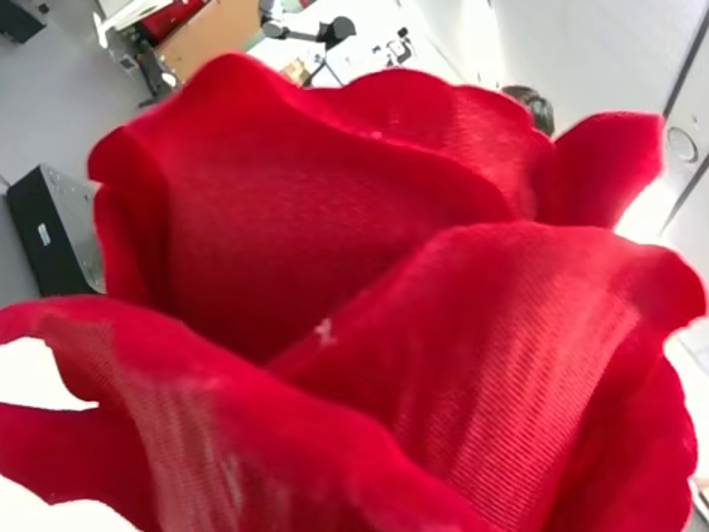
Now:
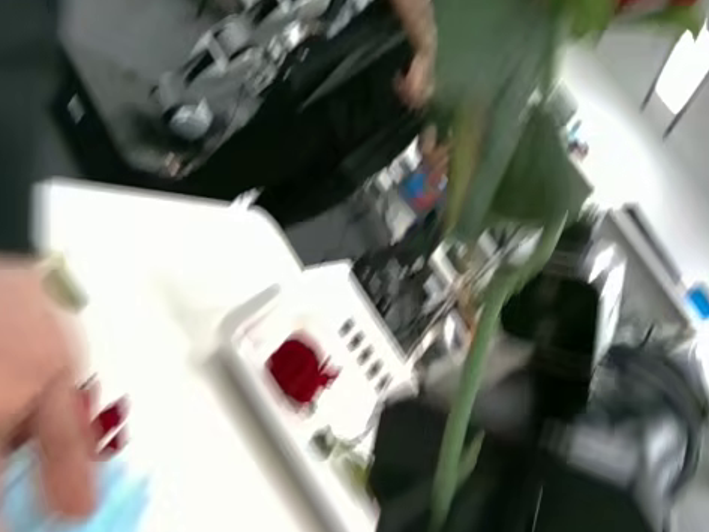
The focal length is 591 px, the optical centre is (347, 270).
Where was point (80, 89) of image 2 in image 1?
[51, 214]
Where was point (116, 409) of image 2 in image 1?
out of view
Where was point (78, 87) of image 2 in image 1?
[49, 212]
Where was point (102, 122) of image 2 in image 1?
[69, 247]
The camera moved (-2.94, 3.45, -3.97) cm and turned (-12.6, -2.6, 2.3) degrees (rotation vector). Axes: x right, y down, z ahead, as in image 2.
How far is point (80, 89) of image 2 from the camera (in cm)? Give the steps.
In image 1: (51, 214)
Lens distortion: small
Without the rotation = (51, 214) rotated by (12.6, 2.6, -2.3) degrees = (67, 93)
Disparity in x = 67 - 80 = -13 px
Pixels from centre = 67 - 347 = -280 px
Depth = (focal length · move right - pixels from centre · move ahead) / disparity = (591 · (-2.94) - (-280) · (-3.97)) / (-13) = (-1737.54 - 1111.6) / (-13) = -2849.14 / (-13) = 219.2 cm
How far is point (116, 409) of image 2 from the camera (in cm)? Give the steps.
In image 1: out of view, so can't triangulate
Depth ≈ 41.4 cm
